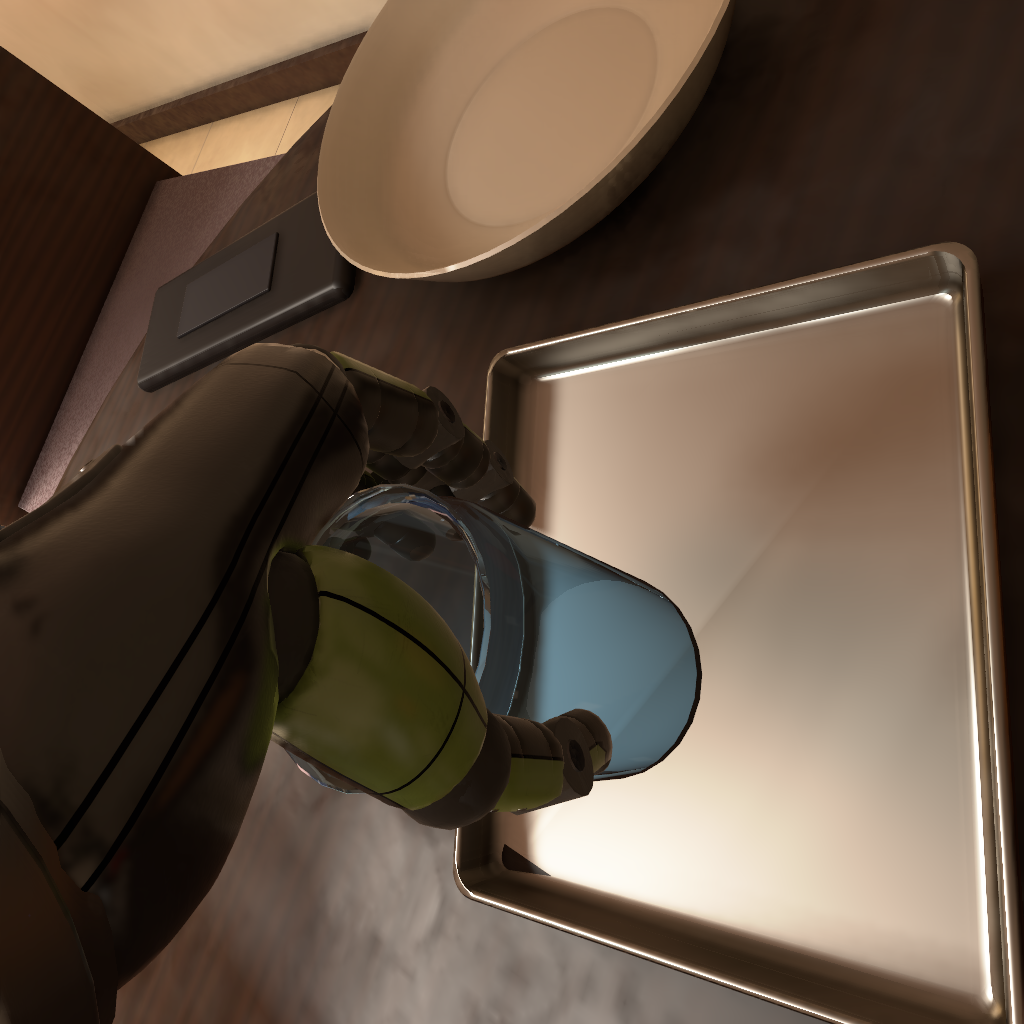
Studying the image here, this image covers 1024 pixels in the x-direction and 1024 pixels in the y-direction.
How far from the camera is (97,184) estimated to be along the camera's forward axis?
3.167 feet

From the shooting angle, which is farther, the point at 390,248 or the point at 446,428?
the point at 390,248

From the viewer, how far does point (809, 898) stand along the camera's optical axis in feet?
0.71

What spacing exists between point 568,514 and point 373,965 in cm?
21.1

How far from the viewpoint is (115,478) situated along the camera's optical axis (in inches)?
3.69

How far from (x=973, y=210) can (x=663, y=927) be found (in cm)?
27.4

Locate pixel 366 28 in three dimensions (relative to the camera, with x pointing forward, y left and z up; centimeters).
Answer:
(196.0, 40.2, 133.6)

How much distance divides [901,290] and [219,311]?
453 millimetres

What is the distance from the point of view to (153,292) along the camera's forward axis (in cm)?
91.6

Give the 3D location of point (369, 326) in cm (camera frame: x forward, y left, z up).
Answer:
(43.8, 8.8, 11.5)

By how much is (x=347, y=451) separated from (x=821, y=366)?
0.19m

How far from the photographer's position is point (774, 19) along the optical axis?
329 mm

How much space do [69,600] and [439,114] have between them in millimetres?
457

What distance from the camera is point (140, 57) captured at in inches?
97.00

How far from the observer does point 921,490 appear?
220 mm

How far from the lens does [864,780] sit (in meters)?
0.21

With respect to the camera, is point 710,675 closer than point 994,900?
No

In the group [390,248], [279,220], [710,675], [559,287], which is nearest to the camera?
[710,675]

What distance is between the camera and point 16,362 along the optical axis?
3.059 feet

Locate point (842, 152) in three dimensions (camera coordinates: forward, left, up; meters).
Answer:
(0.290, -0.135, 0.147)

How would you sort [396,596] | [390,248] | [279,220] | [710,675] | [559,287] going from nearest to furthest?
[396,596] < [710,675] < [559,287] < [390,248] < [279,220]

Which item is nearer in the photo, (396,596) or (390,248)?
(396,596)

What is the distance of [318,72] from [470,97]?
209.6 cm
